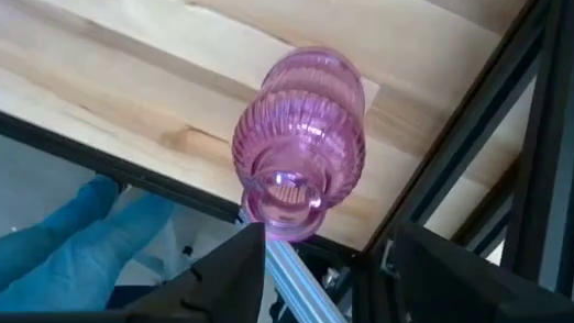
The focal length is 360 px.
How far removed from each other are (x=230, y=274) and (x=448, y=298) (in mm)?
45

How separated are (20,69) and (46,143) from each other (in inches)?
2.27

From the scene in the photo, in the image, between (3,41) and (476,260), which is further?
(3,41)

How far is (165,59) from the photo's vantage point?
0.24 metres

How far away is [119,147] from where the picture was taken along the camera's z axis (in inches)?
10.95

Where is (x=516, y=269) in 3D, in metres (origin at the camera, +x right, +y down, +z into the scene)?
(0.084, 0.040, 0.125)

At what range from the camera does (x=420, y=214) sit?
24.9cm

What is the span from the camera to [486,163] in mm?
238

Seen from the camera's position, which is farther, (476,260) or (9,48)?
(9,48)

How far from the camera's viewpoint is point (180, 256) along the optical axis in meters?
1.37

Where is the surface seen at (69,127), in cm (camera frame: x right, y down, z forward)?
(-16.6, -2.5, 27.6)

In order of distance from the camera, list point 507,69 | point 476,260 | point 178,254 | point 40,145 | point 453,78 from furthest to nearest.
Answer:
point 178,254 → point 40,145 → point 453,78 → point 507,69 → point 476,260

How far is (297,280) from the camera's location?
251 millimetres

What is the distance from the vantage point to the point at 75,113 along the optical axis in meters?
0.27

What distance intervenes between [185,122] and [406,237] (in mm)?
203

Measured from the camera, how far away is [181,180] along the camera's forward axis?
28.6cm

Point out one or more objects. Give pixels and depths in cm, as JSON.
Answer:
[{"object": "ribbed pink vase", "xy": [299, 131], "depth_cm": 14.1}]
